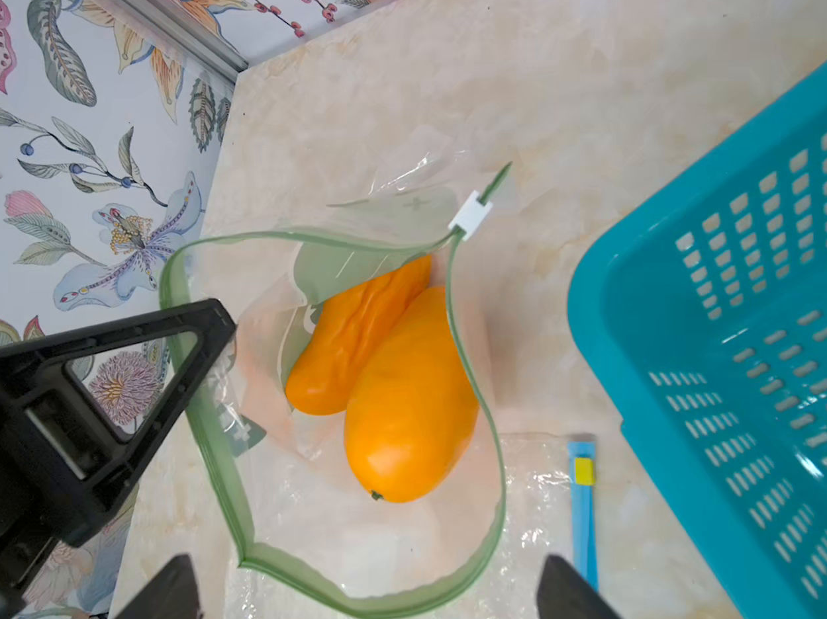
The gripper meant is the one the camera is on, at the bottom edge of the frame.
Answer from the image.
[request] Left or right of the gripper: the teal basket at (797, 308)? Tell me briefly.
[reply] From what I can see, right.
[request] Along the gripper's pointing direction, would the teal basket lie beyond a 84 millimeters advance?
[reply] yes
